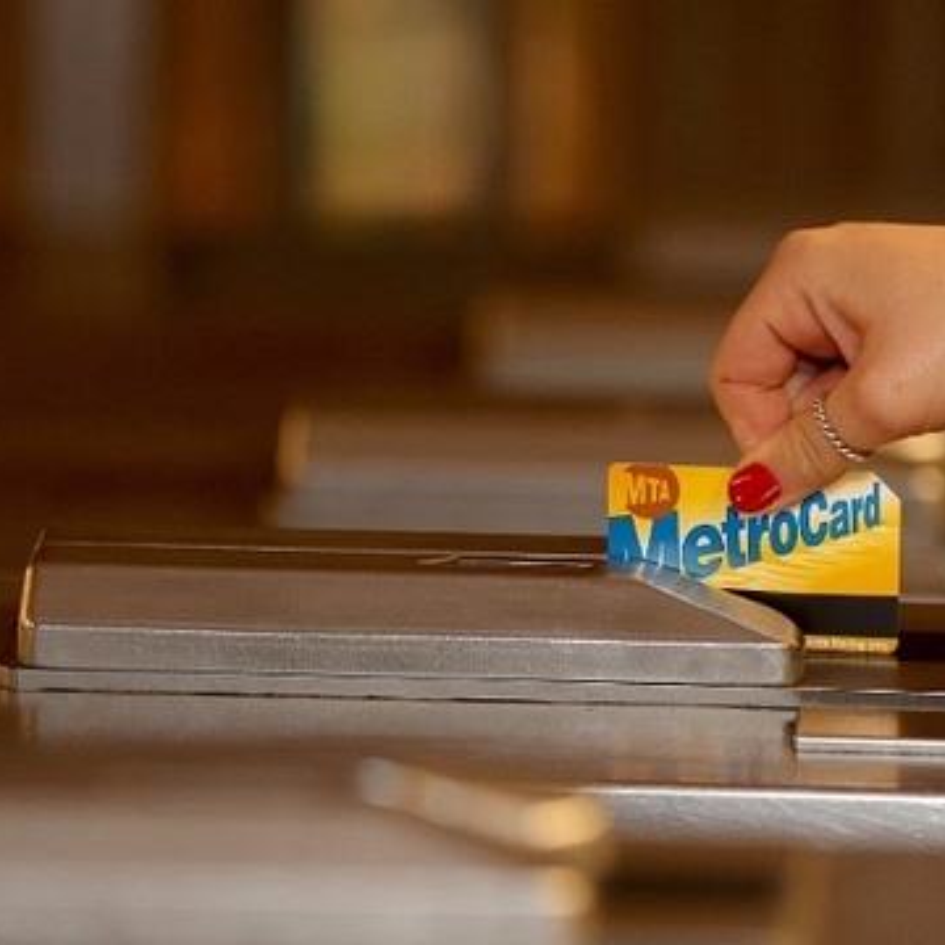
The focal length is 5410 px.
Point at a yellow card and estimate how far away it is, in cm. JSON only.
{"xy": [770, 547], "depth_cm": 155.3}
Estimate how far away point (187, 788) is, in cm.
140.9
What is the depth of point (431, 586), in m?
1.538
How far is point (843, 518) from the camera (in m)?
1.551
